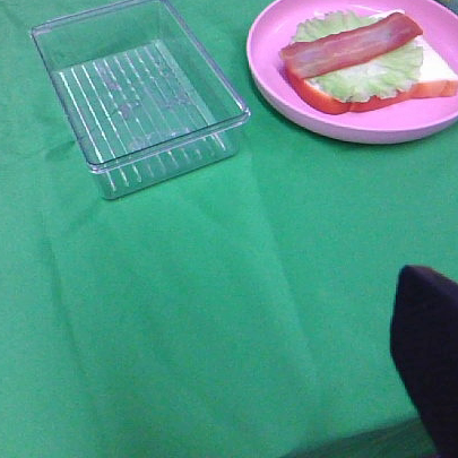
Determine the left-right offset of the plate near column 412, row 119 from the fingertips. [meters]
0.199 m to the right to line up with the plate.

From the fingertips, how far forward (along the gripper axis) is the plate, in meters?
0.356 m along the approach axis.

